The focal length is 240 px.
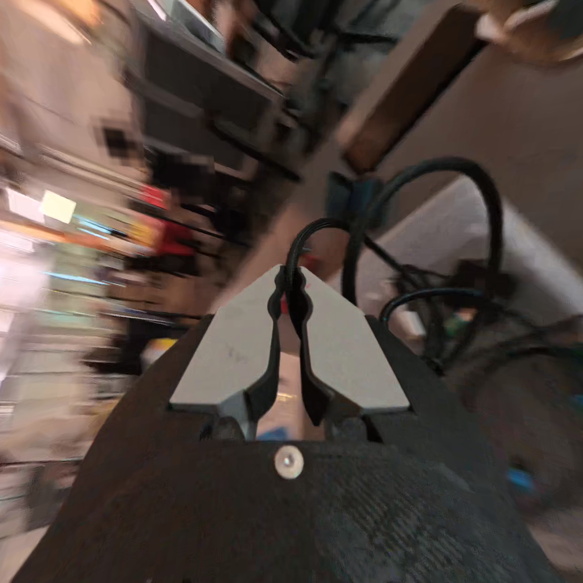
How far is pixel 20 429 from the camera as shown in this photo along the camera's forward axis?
4096 millimetres

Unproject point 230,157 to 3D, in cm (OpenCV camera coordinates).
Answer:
(-16.6, -36.3, 66.4)

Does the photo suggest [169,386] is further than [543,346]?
No

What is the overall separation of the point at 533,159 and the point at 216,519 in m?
0.405

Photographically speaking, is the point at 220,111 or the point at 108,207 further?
the point at 108,207

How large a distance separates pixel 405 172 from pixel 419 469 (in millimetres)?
136

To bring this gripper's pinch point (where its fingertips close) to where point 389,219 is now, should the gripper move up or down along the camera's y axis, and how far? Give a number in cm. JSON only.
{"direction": "up", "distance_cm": 10.4}

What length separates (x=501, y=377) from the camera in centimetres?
26.1

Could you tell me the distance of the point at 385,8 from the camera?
151.5 centimetres

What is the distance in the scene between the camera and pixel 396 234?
277 mm

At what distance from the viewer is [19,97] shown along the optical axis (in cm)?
401.0

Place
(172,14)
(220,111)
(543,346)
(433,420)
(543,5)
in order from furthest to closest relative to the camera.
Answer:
(172,14) > (220,111) > (543,346) > (543,5) > (433,420)

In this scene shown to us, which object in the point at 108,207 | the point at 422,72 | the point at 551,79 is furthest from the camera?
the point at 108,207

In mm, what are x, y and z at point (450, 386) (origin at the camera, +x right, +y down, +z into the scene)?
(193, 115, 296)

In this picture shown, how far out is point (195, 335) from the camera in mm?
86

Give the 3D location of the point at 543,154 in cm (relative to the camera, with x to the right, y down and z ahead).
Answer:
(27.2, -14.8, 26.4)

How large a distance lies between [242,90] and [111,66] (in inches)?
225.19

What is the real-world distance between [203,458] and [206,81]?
683 mm

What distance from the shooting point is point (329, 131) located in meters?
1.755

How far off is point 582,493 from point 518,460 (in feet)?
0.134

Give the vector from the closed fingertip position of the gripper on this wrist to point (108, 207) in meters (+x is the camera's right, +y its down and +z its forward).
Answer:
(-3.659, -1.661, 4.748)

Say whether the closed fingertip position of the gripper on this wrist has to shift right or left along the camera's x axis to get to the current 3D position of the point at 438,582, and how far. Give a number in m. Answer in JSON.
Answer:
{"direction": "right", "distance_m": 0.022}

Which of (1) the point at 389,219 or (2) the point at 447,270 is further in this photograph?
(1) the point at 389,219

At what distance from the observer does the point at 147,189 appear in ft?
8.741

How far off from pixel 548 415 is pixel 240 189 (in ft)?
9.575

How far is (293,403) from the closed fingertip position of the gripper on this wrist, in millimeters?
445

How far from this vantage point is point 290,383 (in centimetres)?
53.4
